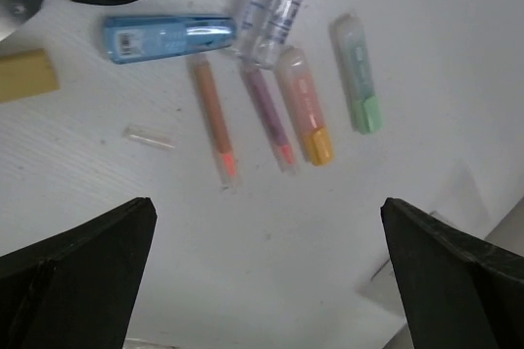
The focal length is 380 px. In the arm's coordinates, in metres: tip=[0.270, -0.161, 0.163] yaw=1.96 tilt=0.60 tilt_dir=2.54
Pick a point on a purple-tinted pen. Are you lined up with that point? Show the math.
Purple-tinted pen: pixel (253, 76)
Spot straight below the gripper: (162, 83)
Gap right in the picture ≈ 0.065 m
Gap up in the picture ≈ -0.006 m
Picture right, in the arm's axes = (cos(yaw), sin(yaw)) = (cos(1.96), sin(1.96)) = (-0.379, 0.925)
Picture up, in the arm's axes = (-sin(yaw), cos(yaw)) = (-0.925, -0.379)
Move = gap right × picture right + gap up × picture up = 0.065 × (-0.379, 0.925) + (-0.006) × (-0.925, -0.379) = (-0.019, 0.062) m
Goal = tip + move = (0.270, -0.161) + (-0.019, 0.062) = (0.251, -0.099) m
Distance to move = √((-0.019)² + 0.062²) = 0.065 m
Lined up (within 0.02 m)? 0.065 ≥ 0.02, so no
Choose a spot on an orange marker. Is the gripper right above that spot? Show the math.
Orange marker: pixel (203, 72)
Spot straight below the gripper: (162, 83)
Gap right in the picture ≈ 0.027 m
Gap up in the picture ≈ 0.005 m
Picture right, in the arm's axes = (cos(yaw), sin(yaw)) = (cos(1.96), sin(1.96)) = (-0.379, 0.925)
Picture up, in the arm's axes = (-sin(yaw), cos(yaw)) = (-0.925, -0.379)
Move = gap right × picture right + gap up × picture up = 0.027 × (-0.379, 0.925) + 0.005 × (-0.925, -0.379) = (-0.015, 0.023) m
Goal = tip + move = (0.270, -0.161) + (-0.015, 0.023) = (0.255, -0.138) m
Distance to move = √((-0.015)² + 0.023²) = 0.027 m
Lined up (within 0.02 m)? 0.027 ≥ 0.02, so no
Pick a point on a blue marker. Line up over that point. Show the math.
Blue marker: pixel (137, 37)
Spot straight below the gripper: (162, 83)
Gap right in the picture ≈ -0.013 m
Gap up in the picture ≈ 0.035 m
Picture right, in the arm's axes = (cos(yaw), sin(yaw)) = (cos(1.96), sin(1.96)) = (-0.379, 0.925)
Picture up, in the arm's axes = (-sin(yaw), cos(yaw)) = (-0.925, -0.379)
Move = gap right × picture right + gap up × picture up = -0.013 × (-0.379, 0.925) + 0.035 × (-0.925, -0.379) = (-0.027, -0.025) m
Goal = tip + move = (0.270, -0.161) + (-0.027, -0.025) = (0.243, -0.186) m
Distance to move = √((-0.027)² + (-0.025)²) = 0.037 m
Lined up before the move (within 0.02 m)? 0.037 ≥ 0.02, so no
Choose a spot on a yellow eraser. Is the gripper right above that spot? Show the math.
Yellow eraser: pixel (23, 74)
Spot straight below the gripper: (162, 83)
Gap right in the picture ≈ -0.075 m
Gap up in the picture ≈ 0.024 m
Picture right, in the arm's axes = (cos(yaw), sin(yaw)) = (cos(1.96), sin(1.96)) = (-0.379, 0.925)
Picture up, in the arm's axes = (-sin(yaw), cos(yaw)) = (-0.925, -0.379)
Move = gap right × picture right + gap up × picture up = -0.075 × (-0.379, 0.925) + 0.024 × (-0.925, -0.379) = (0.006, -0.078) m
Goal = tip + move = (0.270, -0.161) + (0.006, -0.078) = (0.276, -0.239) m
Distance to move = √(0.006² + (-0.078)²) = 0.078 m
Lined up (within 0.02 m)? 0.078 ≥ 0.02, so no
